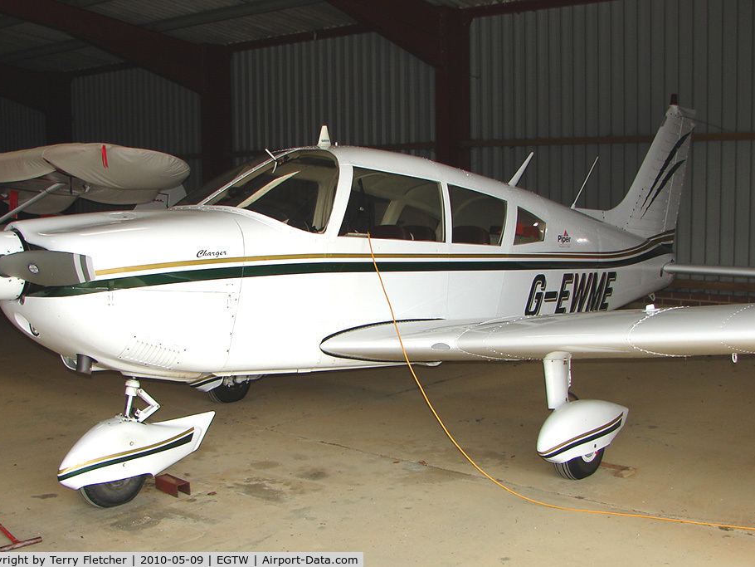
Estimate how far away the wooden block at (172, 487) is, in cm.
405.9
